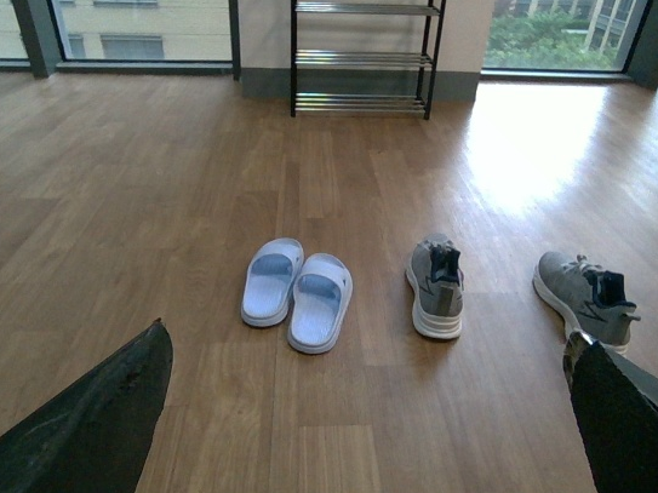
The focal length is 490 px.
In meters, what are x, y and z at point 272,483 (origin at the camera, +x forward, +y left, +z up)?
(0.594, 0.070, -0.292)

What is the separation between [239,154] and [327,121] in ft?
1.34

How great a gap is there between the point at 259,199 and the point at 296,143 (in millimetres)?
382

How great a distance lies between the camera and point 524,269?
981 millimetres

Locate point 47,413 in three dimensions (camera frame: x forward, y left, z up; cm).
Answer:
(7.2, 4.3, -2.5)

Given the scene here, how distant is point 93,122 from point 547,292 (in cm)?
148.5

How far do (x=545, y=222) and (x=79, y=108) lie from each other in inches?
63.43

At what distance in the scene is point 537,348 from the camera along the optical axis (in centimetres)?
80.3

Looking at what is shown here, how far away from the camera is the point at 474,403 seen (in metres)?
0.71

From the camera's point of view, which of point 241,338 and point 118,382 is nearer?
point 118,382

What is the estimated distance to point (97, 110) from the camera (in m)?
1.72

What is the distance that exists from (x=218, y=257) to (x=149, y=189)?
0.37 meters

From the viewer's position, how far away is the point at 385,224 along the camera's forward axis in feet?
3.64

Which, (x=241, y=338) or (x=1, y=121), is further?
(x=1, y=121)

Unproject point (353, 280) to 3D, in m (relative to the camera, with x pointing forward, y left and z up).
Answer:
(0.932, -0.046, -0.065)

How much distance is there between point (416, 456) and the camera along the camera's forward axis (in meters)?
0.64

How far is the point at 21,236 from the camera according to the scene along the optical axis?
1.02 metres

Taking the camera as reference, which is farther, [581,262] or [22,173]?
[22,173]

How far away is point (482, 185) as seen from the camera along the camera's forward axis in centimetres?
129.4

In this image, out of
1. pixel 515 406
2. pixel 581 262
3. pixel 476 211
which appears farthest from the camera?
pixel 476 211

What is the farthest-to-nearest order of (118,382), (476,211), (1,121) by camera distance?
(1,121)
(476,211)
(118,382)

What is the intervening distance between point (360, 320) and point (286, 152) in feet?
2.47

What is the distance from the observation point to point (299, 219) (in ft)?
3.67
